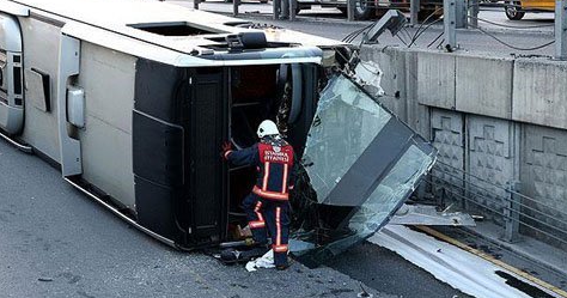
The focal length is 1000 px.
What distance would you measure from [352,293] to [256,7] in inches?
1102

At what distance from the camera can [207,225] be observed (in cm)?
1046

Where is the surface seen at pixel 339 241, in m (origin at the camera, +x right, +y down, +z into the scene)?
(0.59, 0.99, 10.77)

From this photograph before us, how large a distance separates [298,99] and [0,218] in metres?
3.86

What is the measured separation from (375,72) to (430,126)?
8.61 feet

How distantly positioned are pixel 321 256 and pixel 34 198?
4.15m

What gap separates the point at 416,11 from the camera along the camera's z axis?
72.4ft

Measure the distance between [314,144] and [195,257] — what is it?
1.77 m

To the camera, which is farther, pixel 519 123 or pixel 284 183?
pixel 519 123

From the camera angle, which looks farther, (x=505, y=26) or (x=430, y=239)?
(x=505, y=26)

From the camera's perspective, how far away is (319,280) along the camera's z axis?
9.86 metres

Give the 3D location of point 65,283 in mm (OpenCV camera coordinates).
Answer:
(-2092, 1285, 9550)

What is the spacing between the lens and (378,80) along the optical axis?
37.1 ft

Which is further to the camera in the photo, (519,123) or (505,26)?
(505,26)

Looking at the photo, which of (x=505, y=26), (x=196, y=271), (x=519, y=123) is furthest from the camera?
(x=505, y=26)

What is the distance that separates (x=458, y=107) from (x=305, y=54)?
3153mm

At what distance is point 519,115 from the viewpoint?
11.9 m

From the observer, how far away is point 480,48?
1639cm

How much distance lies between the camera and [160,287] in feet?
31.1

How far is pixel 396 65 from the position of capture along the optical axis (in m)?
14.1

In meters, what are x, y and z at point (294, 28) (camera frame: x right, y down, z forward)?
(0.27, -2.88, 23.91)

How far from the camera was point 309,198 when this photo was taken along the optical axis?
11.0m

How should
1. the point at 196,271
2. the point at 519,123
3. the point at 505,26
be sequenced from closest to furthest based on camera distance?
the point at 196,271 < the point at 519,123 < the point at 505,26
